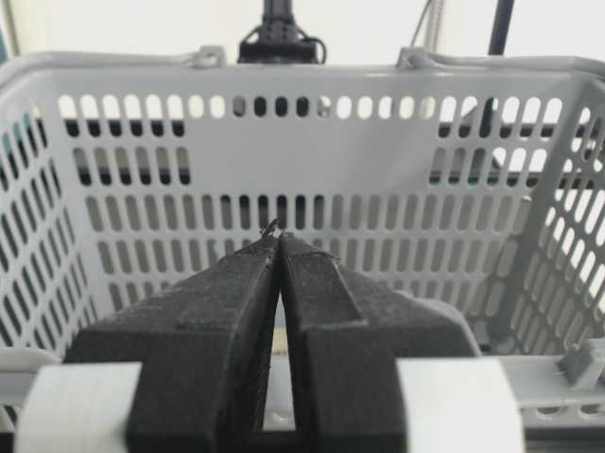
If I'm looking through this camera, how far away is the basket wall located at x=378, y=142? 18.9 in.
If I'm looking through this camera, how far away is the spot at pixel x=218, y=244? 20.9 in.
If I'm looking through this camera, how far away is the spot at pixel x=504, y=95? 17.3 in.
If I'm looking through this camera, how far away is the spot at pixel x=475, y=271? 21.7 in.
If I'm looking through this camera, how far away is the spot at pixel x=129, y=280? 21.5 in.
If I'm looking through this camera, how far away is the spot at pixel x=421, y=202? 20.2 in.
